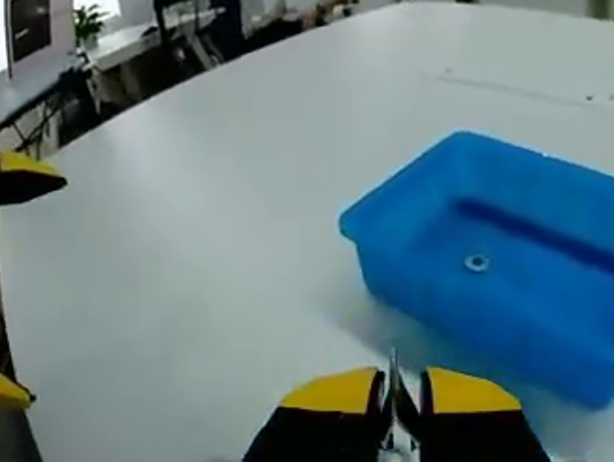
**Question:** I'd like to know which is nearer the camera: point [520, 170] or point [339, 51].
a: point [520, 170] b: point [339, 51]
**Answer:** a

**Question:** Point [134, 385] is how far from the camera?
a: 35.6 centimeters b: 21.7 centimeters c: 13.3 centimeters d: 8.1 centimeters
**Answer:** b

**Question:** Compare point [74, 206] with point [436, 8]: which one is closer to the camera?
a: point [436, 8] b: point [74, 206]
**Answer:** b

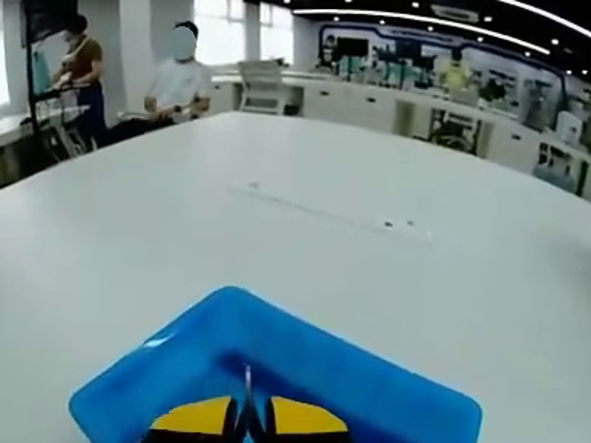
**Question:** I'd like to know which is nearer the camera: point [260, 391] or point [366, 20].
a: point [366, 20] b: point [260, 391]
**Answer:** b

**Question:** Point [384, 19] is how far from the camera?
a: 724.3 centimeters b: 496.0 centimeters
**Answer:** b

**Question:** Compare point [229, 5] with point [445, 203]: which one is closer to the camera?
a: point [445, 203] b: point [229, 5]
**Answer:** a

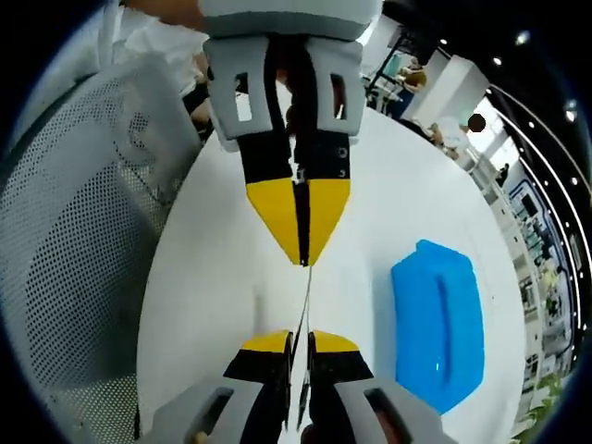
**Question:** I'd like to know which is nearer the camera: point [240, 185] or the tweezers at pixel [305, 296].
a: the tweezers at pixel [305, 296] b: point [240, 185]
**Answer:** a

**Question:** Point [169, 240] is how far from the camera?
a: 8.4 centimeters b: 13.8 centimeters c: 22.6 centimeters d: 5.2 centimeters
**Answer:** b

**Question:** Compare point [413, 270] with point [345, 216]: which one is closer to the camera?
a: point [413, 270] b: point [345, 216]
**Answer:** a

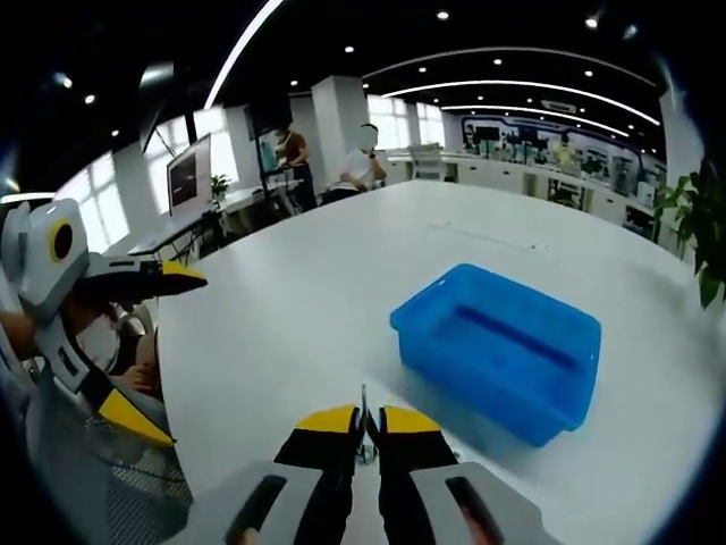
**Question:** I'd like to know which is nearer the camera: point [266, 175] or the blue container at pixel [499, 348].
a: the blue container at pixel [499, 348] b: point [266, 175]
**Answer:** a

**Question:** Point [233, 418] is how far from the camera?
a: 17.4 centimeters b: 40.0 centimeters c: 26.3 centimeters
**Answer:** a

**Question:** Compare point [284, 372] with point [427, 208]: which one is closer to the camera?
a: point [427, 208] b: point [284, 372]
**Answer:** b

